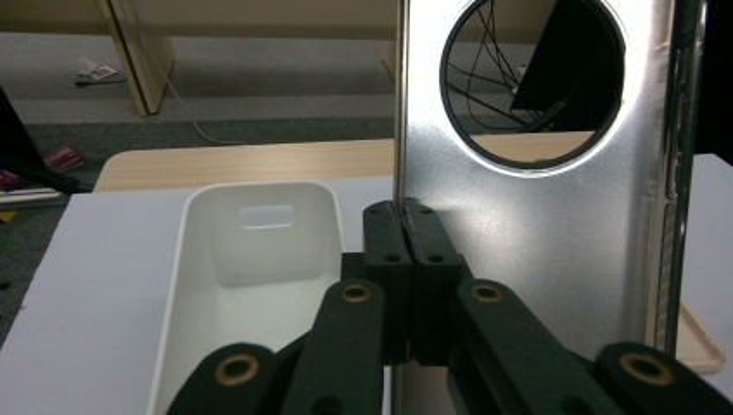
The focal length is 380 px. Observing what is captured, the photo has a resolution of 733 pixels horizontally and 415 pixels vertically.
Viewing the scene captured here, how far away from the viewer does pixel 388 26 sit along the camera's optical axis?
63.05 inches

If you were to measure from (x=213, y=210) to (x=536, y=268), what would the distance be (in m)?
0.22

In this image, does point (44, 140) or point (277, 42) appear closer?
point (44, 140)

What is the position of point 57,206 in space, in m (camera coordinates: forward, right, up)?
(1.182, -0.979, 0.004)

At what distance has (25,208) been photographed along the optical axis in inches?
45.65

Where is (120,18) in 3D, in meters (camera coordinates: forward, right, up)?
(1.378, -0.910, 0.703)

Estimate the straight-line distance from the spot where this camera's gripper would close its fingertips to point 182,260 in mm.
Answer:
153

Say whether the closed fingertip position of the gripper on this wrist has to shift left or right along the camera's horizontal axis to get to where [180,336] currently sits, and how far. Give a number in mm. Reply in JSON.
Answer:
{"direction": "left", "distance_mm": 109}

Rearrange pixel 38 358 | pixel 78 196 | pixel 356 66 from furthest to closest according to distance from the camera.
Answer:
pixel 356 66 > pixel 78 196 > pixel 38 358

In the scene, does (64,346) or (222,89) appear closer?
(64,346)

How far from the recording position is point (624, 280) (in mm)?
102

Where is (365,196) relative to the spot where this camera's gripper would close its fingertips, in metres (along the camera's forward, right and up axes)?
(0.284, -0.010, 0.020)

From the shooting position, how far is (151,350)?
0.875 ft

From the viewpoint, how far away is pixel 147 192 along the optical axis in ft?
1.23

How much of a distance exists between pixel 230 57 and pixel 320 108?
714mm

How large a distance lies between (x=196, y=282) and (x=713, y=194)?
0.59 meters

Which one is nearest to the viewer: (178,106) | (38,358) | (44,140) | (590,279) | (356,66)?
(590,279)

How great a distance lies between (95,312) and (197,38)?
236.5cm

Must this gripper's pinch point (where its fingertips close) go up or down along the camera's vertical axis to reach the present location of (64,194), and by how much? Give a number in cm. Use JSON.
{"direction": "up", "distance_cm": 5.0}

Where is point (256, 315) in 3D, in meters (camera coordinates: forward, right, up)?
(0.288, -0.084, -0.083)

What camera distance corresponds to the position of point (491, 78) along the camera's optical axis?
6.950 ft

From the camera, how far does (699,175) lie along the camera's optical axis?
0.49 metres

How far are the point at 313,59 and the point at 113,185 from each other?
1968 mm

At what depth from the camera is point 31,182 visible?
119.2 cm

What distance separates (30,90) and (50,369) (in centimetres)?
201.5

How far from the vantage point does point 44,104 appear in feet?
5.27

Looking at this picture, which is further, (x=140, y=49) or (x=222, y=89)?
(x=222, y=89)
